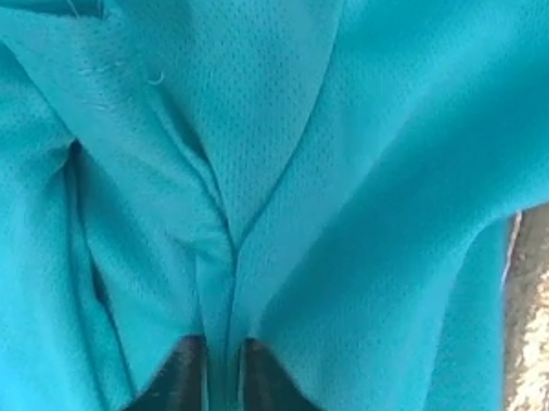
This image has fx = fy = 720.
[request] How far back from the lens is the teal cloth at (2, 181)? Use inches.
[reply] 6.0 inches
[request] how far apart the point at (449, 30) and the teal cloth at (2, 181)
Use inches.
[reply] 4.0 inches
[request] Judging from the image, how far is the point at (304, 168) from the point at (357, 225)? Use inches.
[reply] 0.7 inches
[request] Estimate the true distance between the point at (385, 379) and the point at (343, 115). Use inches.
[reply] 2.3 inches
